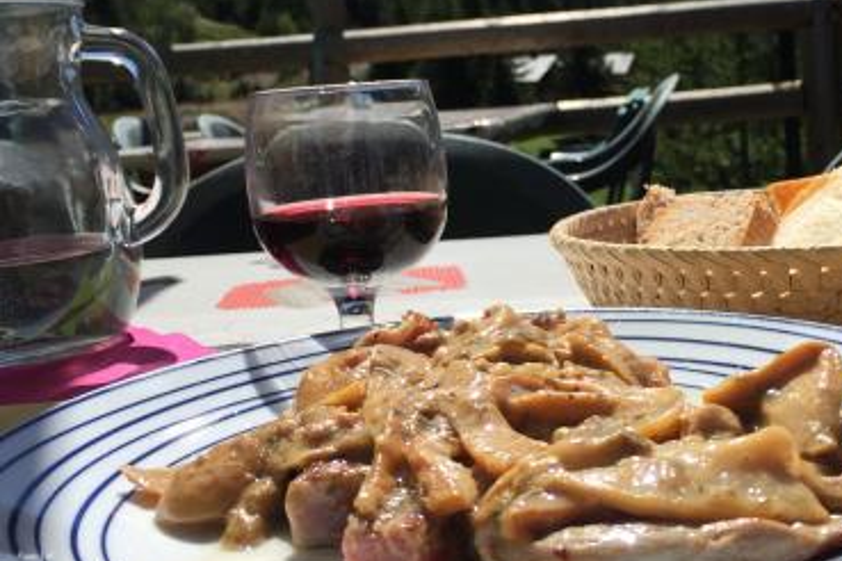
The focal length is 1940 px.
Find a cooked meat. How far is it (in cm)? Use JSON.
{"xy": [555, 470], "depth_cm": 48.1}
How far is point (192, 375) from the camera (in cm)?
61.9
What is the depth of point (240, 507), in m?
0.53
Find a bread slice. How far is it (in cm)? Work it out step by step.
Location: (706, 220)
Edges: (640, 220), (776, 220)
Apparent size = 776 − 640 = 136 px
Real size ≈ 5.5 cm
Distance = focal length × real size ÷ apparent size = 1940 × 5.5 ÷ 136 = 78.5 cm
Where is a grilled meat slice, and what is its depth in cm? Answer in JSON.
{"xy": [662, 557], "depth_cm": 46.2}
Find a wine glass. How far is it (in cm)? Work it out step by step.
Location: (345, 183)
Edges: (338, 85), (357, 327)
Apparent size = √((357 − 338)² + (327 − 85)²) = 243 px
Real size ≈ 9.0 cm
Distance = focal length × real size ÷ apparent size = 1940 × 9.0 ÷ 243 = 71.9 cm
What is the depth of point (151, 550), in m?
0.53
